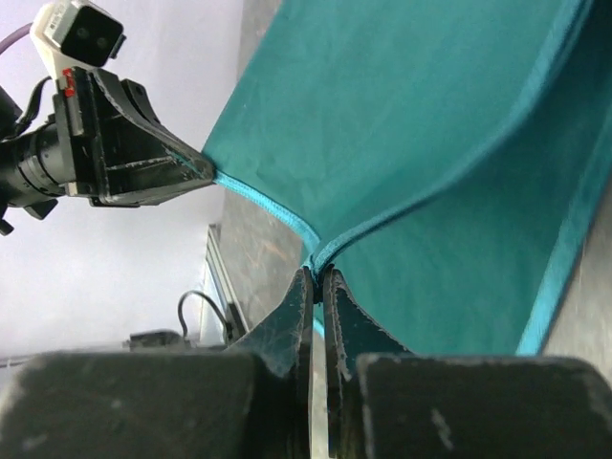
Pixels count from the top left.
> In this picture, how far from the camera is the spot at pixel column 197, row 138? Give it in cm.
70.5
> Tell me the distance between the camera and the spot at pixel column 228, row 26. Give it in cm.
64.0
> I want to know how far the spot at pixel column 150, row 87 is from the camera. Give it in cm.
64.4
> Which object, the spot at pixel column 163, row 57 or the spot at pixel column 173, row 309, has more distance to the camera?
spot at pixel column 173, row 309
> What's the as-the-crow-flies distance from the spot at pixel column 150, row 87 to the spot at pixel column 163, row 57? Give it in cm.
4.9
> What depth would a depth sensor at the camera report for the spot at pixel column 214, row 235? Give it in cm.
78.5
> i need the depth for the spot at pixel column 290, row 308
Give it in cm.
10.5
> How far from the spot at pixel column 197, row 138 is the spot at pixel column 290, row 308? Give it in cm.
65.0
